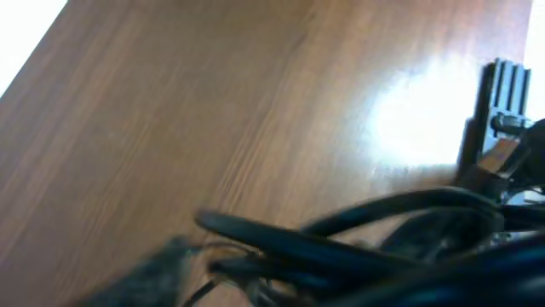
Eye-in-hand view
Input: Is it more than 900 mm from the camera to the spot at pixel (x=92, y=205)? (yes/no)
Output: No
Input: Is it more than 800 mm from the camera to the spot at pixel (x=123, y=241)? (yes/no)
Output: No
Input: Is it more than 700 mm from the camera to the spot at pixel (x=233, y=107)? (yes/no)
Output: No
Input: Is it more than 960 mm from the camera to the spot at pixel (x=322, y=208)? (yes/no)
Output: No
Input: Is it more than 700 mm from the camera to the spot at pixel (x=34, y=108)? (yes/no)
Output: No
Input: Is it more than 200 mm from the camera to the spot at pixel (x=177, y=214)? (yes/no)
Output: Yes
